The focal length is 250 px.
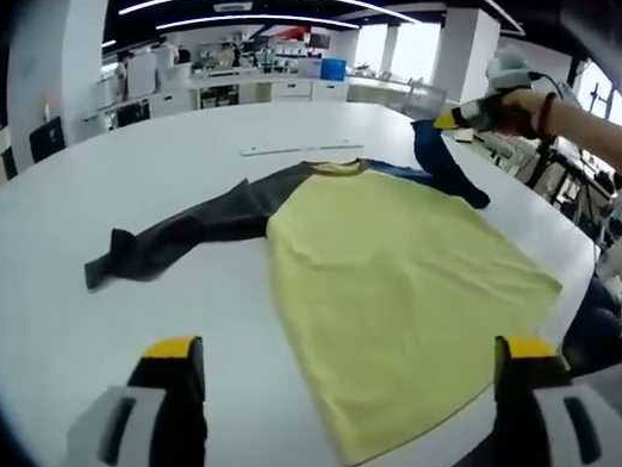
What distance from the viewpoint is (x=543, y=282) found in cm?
24.0

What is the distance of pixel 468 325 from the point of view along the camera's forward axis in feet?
0.665

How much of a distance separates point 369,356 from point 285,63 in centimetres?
607.7

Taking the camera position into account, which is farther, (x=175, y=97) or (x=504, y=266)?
(x=175, y=97)

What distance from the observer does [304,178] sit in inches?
16.56

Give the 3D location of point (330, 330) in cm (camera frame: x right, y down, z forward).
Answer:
(1.5, 8.3, 20.5)

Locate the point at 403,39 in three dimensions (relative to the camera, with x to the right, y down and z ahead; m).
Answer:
(1.903, -4.449, 4.178)

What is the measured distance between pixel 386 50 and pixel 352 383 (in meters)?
6.693

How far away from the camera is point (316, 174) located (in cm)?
43.5

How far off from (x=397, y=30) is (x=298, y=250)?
6489 millimetres

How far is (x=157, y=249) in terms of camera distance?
0.852ft

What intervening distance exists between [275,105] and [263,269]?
0.900m

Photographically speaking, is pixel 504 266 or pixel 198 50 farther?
pixel 198 50

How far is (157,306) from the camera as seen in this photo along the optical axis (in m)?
0.212

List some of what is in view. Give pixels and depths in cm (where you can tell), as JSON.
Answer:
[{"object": "dark grey sleeve", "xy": [181, 235], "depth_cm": 27.7}, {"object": "white table", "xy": [50, 300]}, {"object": "thin pale strip", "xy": [306, 148], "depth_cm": 55.4}, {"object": "blue sleeve", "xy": [440, 167], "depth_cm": 39.3}]

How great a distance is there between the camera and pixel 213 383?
16.2cm

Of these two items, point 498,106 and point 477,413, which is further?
point 498,106

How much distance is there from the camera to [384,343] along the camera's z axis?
7.63 inches
